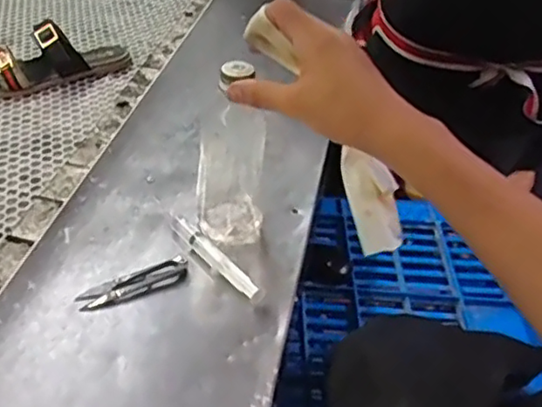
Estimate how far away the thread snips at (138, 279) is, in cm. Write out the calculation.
Endpoints: (76, 302), (187, 261)
Real span ≈ 10.5 cm
Span in pixels = √((187 − 76)² + (302 − 261)²) = 118 px
Focal length ≈ 620 px
Depth = focal length × real span / span in pixels = 620 × 10.5 / 118 = 55.2 cm
